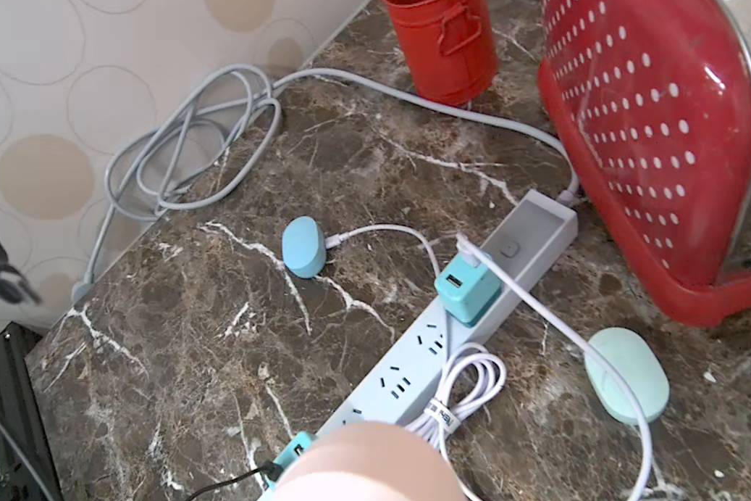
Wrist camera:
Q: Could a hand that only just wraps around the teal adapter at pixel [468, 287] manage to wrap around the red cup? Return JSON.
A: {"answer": "no"}
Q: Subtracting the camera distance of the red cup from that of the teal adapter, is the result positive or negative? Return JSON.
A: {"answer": "negative"}
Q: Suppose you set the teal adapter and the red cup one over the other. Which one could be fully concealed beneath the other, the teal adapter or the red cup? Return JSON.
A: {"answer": "the teal adapter"}
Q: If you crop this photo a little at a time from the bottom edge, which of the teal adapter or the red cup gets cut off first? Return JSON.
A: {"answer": "the teal adapter"}
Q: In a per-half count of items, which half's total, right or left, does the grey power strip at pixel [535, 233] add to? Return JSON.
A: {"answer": "right"}
